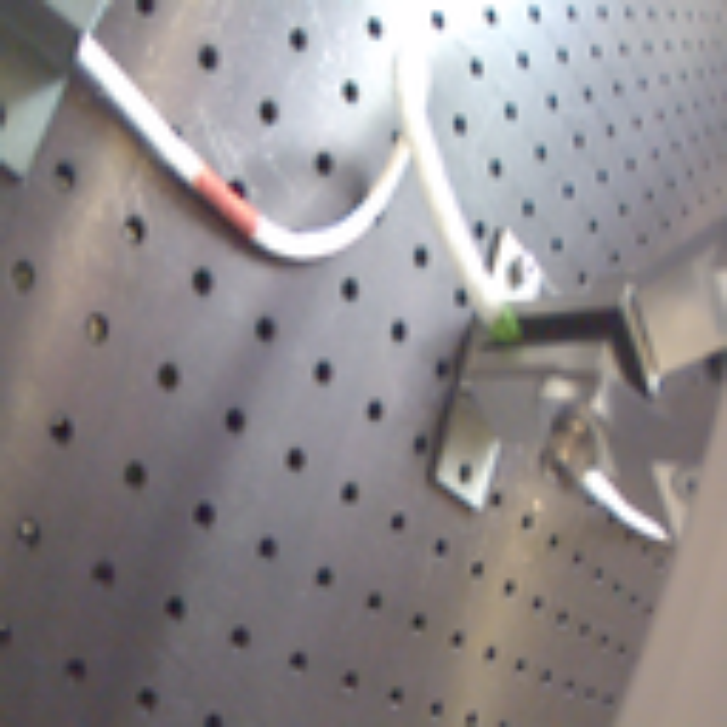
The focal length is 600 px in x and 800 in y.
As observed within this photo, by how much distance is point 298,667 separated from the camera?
212 millimetres

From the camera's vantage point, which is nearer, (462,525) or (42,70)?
(42,70)

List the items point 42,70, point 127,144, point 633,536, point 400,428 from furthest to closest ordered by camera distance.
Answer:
point 633,536
point 400,428
point 127,144
point 42,70

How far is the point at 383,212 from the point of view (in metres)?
0.222

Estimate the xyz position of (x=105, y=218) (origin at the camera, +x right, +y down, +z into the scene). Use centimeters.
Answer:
(-7.7, -3.3, 16.2)

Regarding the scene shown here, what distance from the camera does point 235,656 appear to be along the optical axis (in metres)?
0.190

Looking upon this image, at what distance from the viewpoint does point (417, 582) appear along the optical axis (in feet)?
0.771

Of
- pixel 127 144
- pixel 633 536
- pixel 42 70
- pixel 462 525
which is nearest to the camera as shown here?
pixel 42 70

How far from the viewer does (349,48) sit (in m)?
0.210

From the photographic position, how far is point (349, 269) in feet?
0.697

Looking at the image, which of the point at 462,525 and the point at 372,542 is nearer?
the point at 372,542

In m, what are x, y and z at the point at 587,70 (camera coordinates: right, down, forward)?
(0.121, -0.124, 0.300)

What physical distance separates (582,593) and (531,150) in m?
0.178

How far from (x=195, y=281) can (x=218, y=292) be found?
0.96 inches

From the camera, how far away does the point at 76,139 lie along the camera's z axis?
0.156m

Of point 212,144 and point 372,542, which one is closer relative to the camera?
point 212,144

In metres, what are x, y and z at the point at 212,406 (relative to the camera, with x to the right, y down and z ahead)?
(-0.049, 0.009, 0.184)

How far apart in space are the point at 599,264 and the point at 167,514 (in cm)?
24.0

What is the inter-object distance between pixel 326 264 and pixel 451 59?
9.3 cm

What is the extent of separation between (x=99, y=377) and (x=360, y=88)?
0.122m

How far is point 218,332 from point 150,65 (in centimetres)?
6.7

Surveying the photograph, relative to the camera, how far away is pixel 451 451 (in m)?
0.238

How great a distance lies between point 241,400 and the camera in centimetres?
19.0
